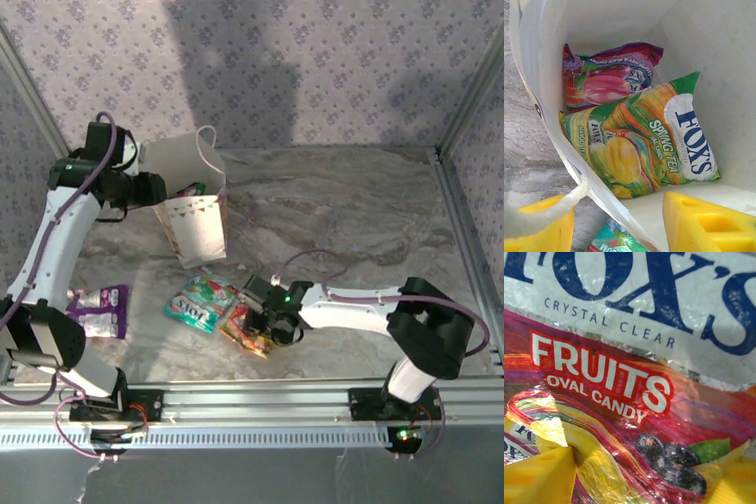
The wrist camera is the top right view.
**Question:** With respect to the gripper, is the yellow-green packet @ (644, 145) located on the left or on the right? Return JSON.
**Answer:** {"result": "right"}

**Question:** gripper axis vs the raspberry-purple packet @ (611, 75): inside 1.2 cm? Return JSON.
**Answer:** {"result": false}

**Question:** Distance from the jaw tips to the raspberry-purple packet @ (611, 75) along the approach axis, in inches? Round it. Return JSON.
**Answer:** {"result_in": 6}

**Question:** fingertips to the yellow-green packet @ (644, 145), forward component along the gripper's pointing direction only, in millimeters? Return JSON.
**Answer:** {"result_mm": 104}

